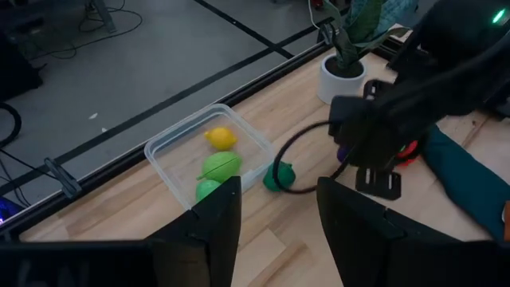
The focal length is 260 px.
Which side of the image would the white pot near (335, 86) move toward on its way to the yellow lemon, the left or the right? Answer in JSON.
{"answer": "left"}

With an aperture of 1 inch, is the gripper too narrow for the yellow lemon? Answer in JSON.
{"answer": true}

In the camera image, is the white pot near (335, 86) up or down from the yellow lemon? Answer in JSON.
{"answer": "up"}

